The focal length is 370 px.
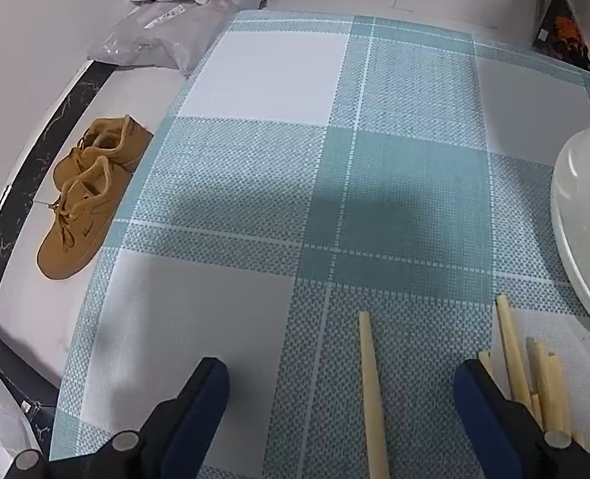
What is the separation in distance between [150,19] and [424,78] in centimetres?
90.5

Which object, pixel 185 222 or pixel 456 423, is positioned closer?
pixel 456 423

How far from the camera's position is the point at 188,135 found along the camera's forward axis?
166 millimetres

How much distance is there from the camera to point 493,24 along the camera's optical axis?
0.825 metres

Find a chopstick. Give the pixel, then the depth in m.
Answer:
(377, 441), 0.102 m

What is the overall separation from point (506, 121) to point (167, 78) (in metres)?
0.875

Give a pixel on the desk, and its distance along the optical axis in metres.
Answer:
(341, 163), 0.150 metres

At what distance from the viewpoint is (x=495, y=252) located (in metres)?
0.126

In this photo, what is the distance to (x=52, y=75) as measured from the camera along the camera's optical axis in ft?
2.369

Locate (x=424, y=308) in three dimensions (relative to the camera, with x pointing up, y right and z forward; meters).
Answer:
(-0.024, 0.044, 0.121)

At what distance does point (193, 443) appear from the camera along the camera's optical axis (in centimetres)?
8.2

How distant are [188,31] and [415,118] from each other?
78.1 centimetres

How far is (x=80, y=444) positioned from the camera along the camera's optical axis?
11.1 centimetres

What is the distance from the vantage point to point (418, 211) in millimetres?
137

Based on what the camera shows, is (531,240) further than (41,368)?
No

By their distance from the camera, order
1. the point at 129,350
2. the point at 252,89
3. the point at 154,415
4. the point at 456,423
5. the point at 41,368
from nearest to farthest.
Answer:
the point at 154,415
the point at 456,423
the point at 129,350
the point at 252,89
the point at 41,368

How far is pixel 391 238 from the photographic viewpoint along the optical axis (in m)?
0.133

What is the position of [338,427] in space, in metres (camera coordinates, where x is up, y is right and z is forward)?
(-0.060, 0.013, 0.108)

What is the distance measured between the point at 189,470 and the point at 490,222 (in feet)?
0.438
